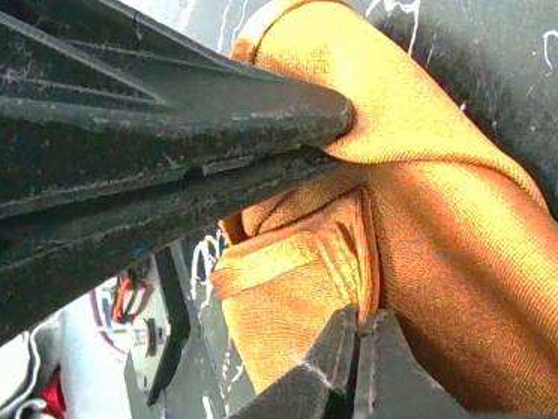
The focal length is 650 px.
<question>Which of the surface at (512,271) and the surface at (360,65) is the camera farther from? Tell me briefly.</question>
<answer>The surface at (360,65) is deeper.</answer>
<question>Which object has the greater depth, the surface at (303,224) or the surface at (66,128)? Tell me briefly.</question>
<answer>the surface at (303,224)</answer>
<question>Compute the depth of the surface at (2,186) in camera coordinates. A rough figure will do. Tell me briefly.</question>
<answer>The surface at (2,186) sits about 100 mm away.</answer>
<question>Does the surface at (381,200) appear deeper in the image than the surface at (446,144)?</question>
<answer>yep</answer>
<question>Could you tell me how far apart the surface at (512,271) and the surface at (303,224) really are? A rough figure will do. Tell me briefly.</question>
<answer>Approximately 61 mm.</answer>
